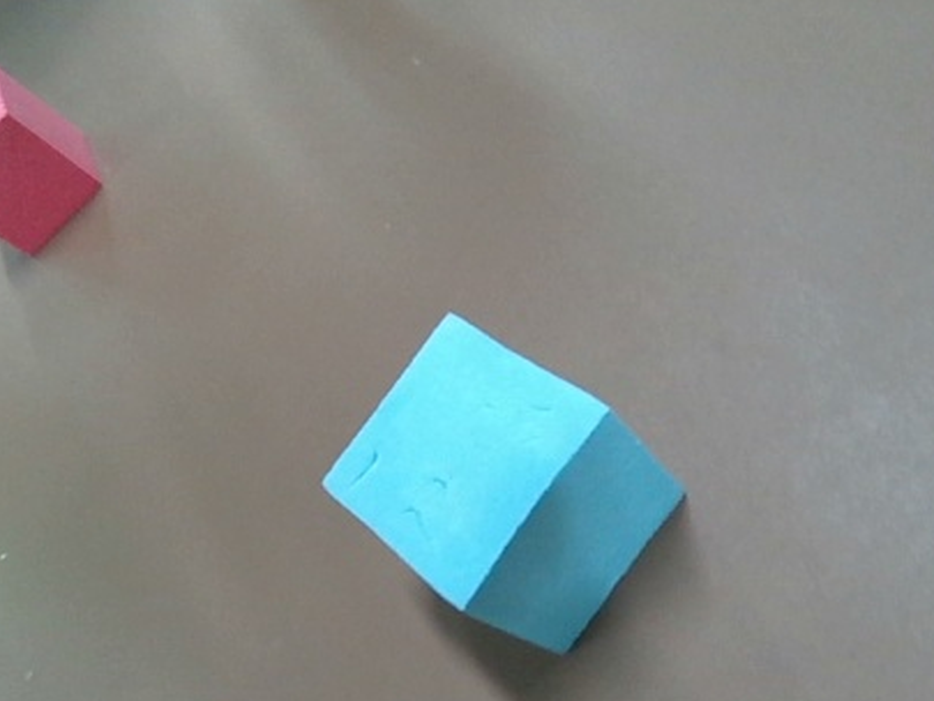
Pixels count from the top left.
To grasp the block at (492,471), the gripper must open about 8.2 cm.
